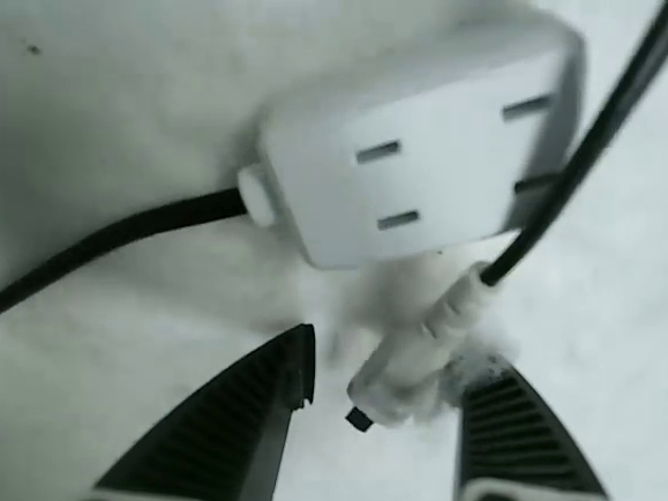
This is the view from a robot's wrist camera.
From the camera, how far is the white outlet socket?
Maybe 3.1 in.
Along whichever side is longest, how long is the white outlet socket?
2.2 in end to end.
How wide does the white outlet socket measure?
Best guess: 1.3 in.
